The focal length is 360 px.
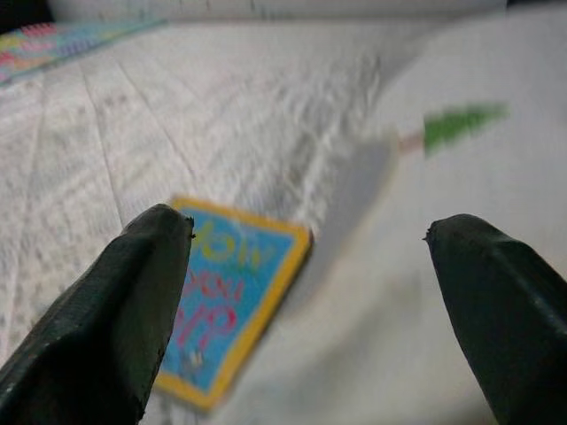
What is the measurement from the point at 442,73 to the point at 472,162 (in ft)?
0.402

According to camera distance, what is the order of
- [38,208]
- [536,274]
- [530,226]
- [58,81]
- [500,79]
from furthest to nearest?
[58,81], [38,208], [500,79], [530,226], [536,274]

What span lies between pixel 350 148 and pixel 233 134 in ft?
0.599

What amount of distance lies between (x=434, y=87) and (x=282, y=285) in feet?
0.630

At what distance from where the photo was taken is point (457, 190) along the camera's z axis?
0.559 ft

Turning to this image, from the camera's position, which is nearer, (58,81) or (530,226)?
(530,226)

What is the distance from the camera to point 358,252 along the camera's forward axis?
0.179m

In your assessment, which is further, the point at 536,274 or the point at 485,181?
the point at 485,181

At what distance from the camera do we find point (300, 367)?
0.145 metres

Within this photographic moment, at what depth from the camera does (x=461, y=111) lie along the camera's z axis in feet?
0.705

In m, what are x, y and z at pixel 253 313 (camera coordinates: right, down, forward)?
(-0.023, 0.080, 0.279)

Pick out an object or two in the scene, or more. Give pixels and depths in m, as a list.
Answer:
- book [226,283]: 0.307 m
- pillow [443,150]: 0.197 m

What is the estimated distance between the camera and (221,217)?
0.384 m

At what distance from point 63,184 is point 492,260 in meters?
0.518

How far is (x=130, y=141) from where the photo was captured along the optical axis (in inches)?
22.33

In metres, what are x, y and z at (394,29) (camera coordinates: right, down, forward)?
(0.328, -0.535, 1.063)

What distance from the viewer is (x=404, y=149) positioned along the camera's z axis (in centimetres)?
22.3

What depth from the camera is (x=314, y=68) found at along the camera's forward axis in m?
0.813
